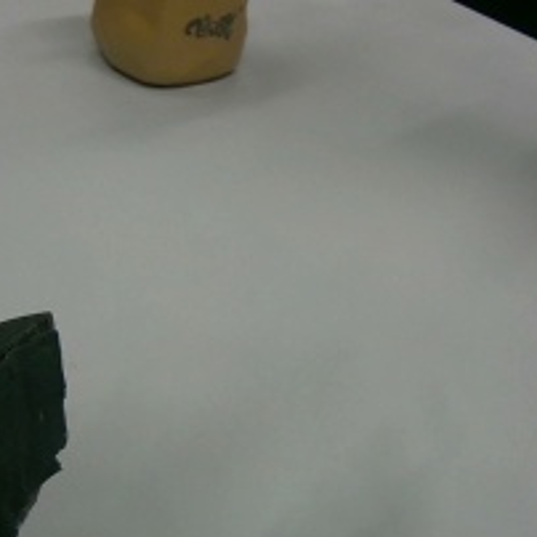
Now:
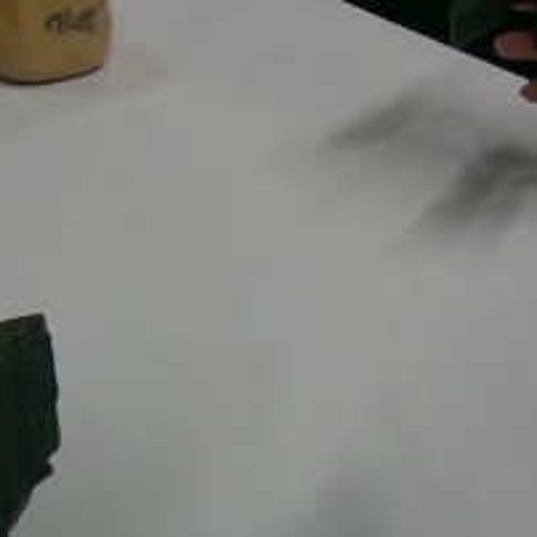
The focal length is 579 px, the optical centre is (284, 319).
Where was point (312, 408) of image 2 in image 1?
[428, 461]
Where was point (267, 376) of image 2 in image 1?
[381, 419]
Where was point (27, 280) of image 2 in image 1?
[146, 290]
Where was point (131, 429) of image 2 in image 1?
[238, 462]
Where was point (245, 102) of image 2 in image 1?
[372, 116]
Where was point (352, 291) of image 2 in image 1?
[476, 332]
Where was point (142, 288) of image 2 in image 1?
[257, 309]
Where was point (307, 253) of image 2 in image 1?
[430, 286]
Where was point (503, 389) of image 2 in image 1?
out of view
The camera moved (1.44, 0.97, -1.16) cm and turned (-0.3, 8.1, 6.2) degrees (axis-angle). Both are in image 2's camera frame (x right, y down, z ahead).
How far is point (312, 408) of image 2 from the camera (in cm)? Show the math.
Same point in image 1: (428, 461)
Lens distortion: small
Corrected for the turn = (428, 461) rotated by (0.3, -8.1, -6.2) degrees = (357, 443)
Disparity in x = 357 - 312 = 45 px
Pixels from centre = 357 - 284 = 73 px
Depth = (focal length * move right - pixels from centre * move ahead) / disparity = (579 * 1.44 - 73 * (-1.16)) / 45 = (833.76 - (-84.68)) / 45 = 918.44 / 45 = 20.4 cm
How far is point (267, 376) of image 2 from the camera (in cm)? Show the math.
Same point in image 1: (381, 419)
Lens distortion: small
Corrected for the turn = (381, 419) rotated by (0.3, -8.1, -6.2) degrees = (308, 408)
Disparity in x = 308 - 267 = 41 px
Pixels from centre = 308 - 284 = 24 px
Depth = (focal length * move right - pixels from centre * move ahead) / disparity = (579 * 1.44 - 24 * (-1.16)) / 41 = (833.76 - (-27.84)) / 41 = 861.6 / 41 = 21.0 cm
